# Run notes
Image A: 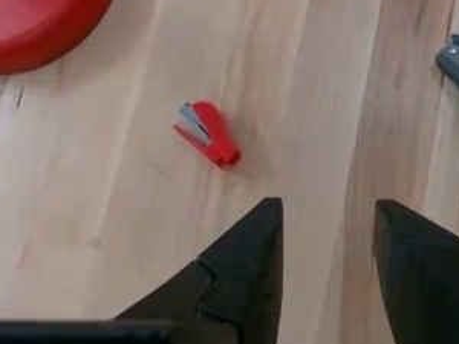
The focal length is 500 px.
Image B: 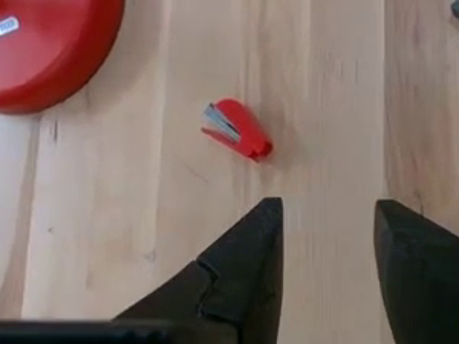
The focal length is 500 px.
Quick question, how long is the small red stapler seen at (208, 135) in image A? Somewhere around 4.5 cm.
